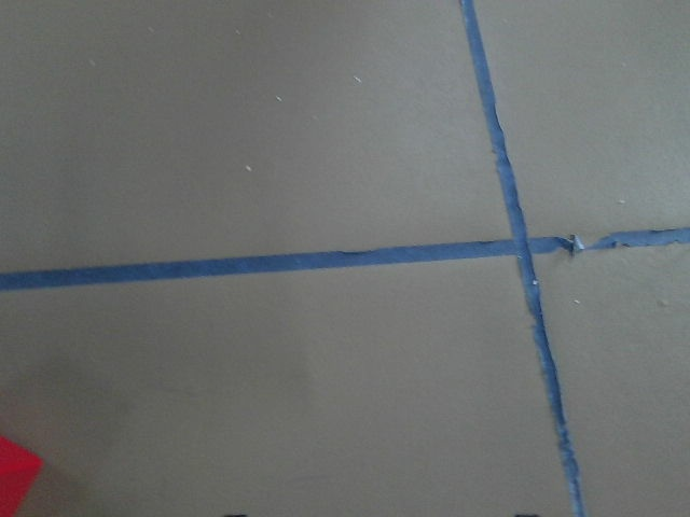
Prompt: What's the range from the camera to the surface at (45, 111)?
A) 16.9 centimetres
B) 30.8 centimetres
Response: B

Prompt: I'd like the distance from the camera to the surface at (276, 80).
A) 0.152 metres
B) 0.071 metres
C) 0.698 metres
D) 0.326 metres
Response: D

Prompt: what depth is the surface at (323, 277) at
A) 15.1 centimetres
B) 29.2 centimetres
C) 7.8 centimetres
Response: B

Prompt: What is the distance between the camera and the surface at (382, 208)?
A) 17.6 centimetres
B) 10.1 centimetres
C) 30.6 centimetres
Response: C

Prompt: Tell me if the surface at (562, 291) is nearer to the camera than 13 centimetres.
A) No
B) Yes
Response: A

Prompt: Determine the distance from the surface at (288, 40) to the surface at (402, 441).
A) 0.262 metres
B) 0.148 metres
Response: A

